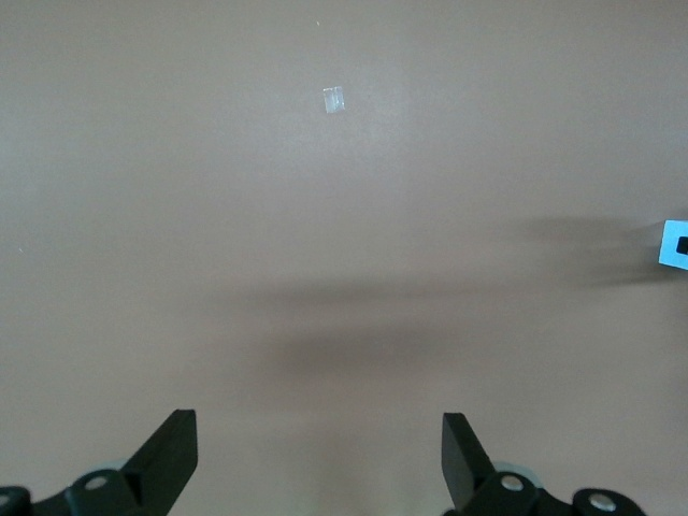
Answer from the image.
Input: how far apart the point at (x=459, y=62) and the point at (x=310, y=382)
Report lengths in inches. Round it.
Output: 19 inches.
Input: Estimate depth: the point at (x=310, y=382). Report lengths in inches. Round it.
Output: 24 inches.
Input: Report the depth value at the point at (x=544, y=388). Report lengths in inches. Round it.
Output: 24 inches.
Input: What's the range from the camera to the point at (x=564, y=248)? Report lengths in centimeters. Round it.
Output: 58 centimeters.
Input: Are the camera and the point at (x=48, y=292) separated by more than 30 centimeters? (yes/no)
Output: Yes.
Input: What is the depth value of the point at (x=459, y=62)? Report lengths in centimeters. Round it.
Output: 53 centimeters.
